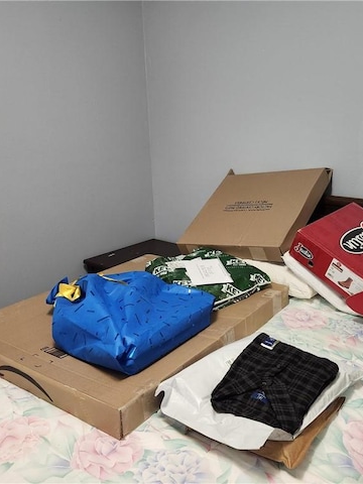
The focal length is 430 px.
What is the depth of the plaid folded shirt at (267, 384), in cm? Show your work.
Opposite edges: (210, 402), (339, 369)
Actual size ≈ 29.4 cm
Size in the image = √((339 - 210)² + (402 - 369)²) = 133 px
Distance from the camera = focal length · actual size / size in the image = 430 · 29.4 / 133 = 95.1 cm
